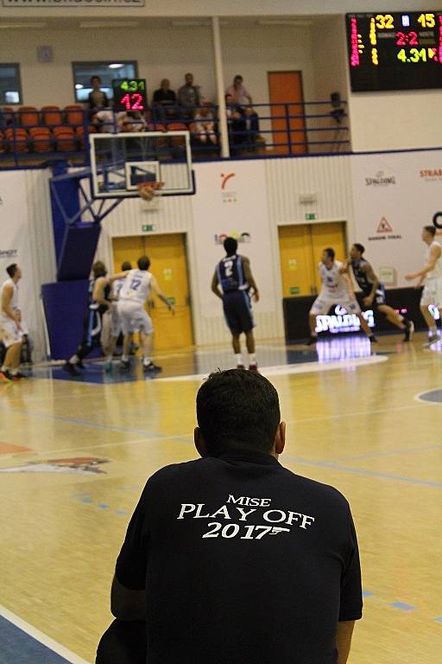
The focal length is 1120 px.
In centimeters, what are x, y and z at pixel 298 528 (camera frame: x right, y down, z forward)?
(16, 41, 237)

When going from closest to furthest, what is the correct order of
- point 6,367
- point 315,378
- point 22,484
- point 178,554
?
point 178,554
point 22,484
point 315,378
point 6,367

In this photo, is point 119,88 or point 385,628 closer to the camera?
point 385,628

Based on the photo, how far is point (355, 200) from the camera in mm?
26547

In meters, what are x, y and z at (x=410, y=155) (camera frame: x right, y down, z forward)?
(4.55, -4.24, 26.94)

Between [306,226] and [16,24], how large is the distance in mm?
8023

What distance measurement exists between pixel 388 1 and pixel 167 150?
7390 millimetres

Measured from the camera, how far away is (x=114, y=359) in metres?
21.5

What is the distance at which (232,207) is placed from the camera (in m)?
25.5

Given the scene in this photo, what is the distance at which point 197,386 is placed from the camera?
14234 millimetres

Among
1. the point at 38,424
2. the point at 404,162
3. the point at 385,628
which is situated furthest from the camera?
the point at 404,162

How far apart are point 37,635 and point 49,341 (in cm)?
1893

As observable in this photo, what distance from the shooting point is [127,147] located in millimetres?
21328

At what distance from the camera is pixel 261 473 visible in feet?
8.18

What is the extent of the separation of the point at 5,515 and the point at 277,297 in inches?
767

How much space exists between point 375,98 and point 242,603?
83.5ft

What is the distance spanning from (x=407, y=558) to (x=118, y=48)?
23109 millimetres

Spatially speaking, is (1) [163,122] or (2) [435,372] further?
(1) [163,122]

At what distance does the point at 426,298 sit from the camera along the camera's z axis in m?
18.8

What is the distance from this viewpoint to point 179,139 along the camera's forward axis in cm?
2517

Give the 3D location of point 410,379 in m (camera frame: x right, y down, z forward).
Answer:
(2.19, 0.55, 12.97)

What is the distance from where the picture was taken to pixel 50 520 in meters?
6.50
